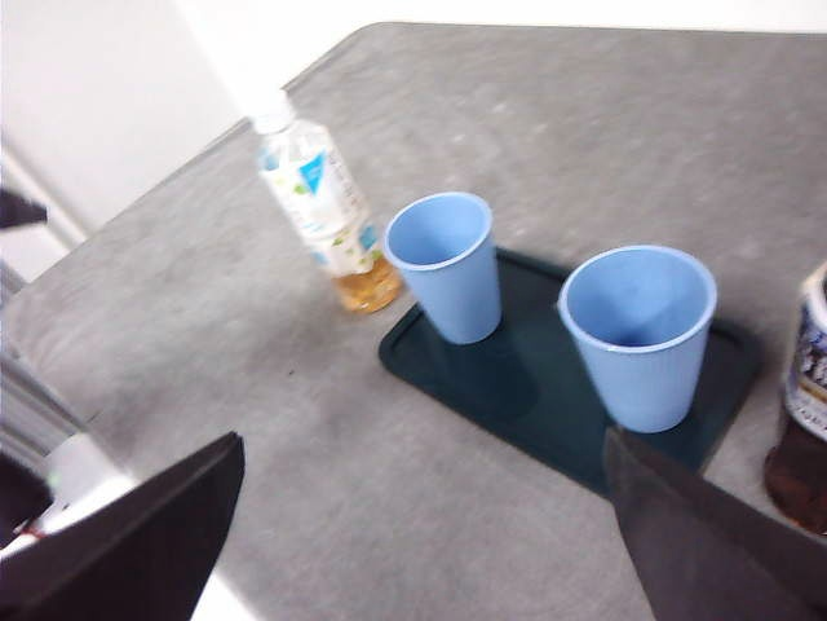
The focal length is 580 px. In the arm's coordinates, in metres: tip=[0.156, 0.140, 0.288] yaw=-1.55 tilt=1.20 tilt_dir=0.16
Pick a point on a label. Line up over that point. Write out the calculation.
Label: pixel (805, 387)
Going straight down, the gripper lands: below the image
Gap right in the image ≈ 0.124 m
Gap up in the image ≈ 0.092 m
Image right, in the arm's axes = (cos(yaw), sin(yaw)) = (cos(-1.55), sin(-1.55)) = (0.021, -1.000)
Image up, in the arm's axes = (-sin(yaw), cos(yaw)) = (1.000, 0.021)
Move = gap right × image right + gap up × image up = 0.124 × (0.021, -1.000) + 0.092 × (1.000, 0.021) = (0.095, -0.122) m
Target = tip + move = (0.156, 0.140) + (0.095, -0.122) = (0.251, 0.018) m
Length of the move = √(0.095² + (-0.122)²) = 0.155 m
Lined up to begin with (within 0.02 m)? 0.155 ≥ 0.02, so no
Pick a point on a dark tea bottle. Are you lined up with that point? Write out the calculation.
Dark tea bottle: pixel (796, 462)
Going straight down, the gripper lands: below the image
Gap right in the image ≈ 0.126 m
Gap up in the image ≈ 0.092 m
Image right, in the arm's axes = (cos(yaw), sin(yaw)) = (cos(-1.55), sin(-1.55)) = (0.021, -1.000)
Image up, in the arm's axes = (-sin(yaw), cos(yaw)) = (1.000, 0.021)
Move = gap right × image right + gap up × image up = 0.126 × (0.021, -1.000) + 0.092 × (1.000, 0.021) = (0.095, -0.124) m
Target = tip + move = (0.156, 0.140) + (0.095, -0.124) = (0.251, 0.016) m
Length of the move = √(0.095² + (-0.124)²) = 0.156 m
Lined up (within 0.02 m)? 0.156 ≥ 0.02, so no
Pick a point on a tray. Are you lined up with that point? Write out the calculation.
Tray: pixel (521, 384)
Going straight down, the gripper lands: below the image
Gap right in the image ≈ -0.012 m
Gap up in the image ≈ 0.211 m
Image right, in the arm's axes = (cos(yaw), sin(yaw)) = (cos(-1.55), sin(-1.55)) = (0.021, -1.000)
Image up, in the arm's axes = (-sin(yaw), cos(yaw)) = (1.000, 0.021)
Move = gap right × image right + gap up × image up = -0.012 × (0.021, -1.000) + 0.211 × (1.000, 0.021) = (0.211, 0.016) m
Target = tip + move = (0.156, 0.140) + (0.211, 0.016) = (0.367, 0.156) m
Length of the move = √(0.211² + 0.016²) = 0.212 m
Lined up (within 0.02 m)? 0.212 ≥ 0.02, so no
